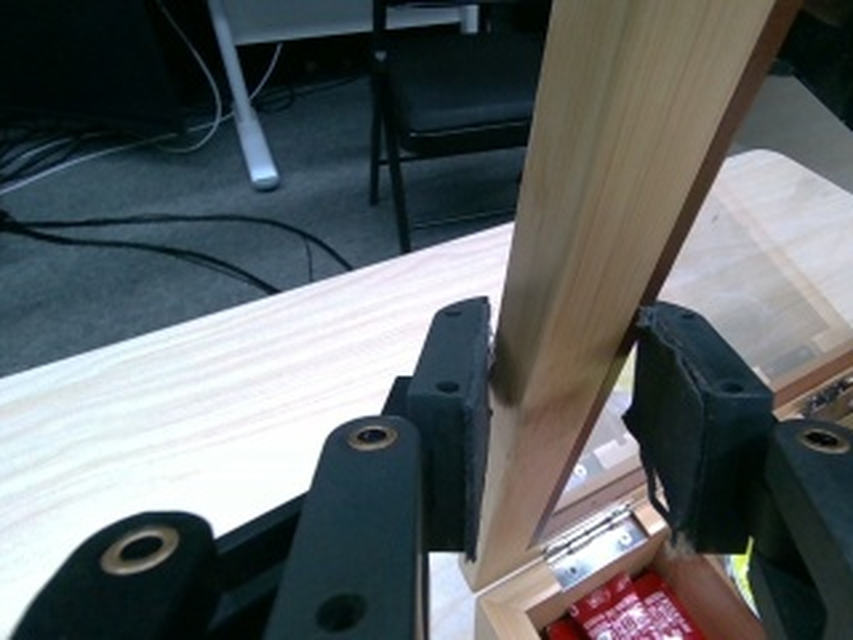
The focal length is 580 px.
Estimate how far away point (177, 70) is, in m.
1.673
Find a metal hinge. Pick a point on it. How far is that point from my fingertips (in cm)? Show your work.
Where the fingertips would meet: pixel (566, 358), depth ≈ 11.4 cm
Metal hinge: pixel (590, 550), depth ≈ 20.7 cm
Ahead = object depth - fingertip depth = 20.7 - 11.4 = 9.3 cm
Right of the fingertips ≈ 1.7 cm
Down from the fingertips ≈ 7.5 cm
Distance = √(ahead² + right² + down²) = √(9.3² + 1.7² + 7.5²) = 12.1 cm
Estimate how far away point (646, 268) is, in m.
0.089
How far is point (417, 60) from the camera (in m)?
1.207
